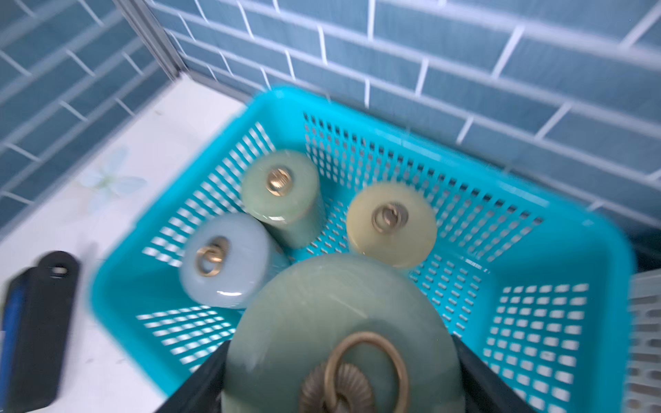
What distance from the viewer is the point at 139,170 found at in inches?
15.13

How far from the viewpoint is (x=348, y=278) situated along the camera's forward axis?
7.8 centimetres

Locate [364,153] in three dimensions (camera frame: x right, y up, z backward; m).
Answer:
(0.036, 0.062, -0.260)

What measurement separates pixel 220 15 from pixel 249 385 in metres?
0.43

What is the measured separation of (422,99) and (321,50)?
139 millimetres

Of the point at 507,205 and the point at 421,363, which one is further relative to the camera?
the point at 507,205

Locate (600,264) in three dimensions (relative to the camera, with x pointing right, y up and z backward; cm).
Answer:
(20.5, -3.6, -17.6)

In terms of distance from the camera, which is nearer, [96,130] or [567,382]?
[567,382]

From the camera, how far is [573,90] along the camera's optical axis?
0.20 meters

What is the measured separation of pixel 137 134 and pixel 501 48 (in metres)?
0.55

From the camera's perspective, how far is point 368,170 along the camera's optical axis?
0.899ft

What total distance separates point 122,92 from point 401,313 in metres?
0.57

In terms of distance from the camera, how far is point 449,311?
26.3 cm

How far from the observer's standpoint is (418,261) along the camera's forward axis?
0.653ft

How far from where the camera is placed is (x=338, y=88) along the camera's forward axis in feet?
1.07

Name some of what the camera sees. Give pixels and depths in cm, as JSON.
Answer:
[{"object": "teal basket", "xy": [114, 286], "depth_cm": 19.1}, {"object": "pale green tea canister", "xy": [332, 307], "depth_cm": 7.4}]

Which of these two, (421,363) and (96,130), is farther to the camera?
(96,130)

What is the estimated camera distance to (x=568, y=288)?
19.2cm
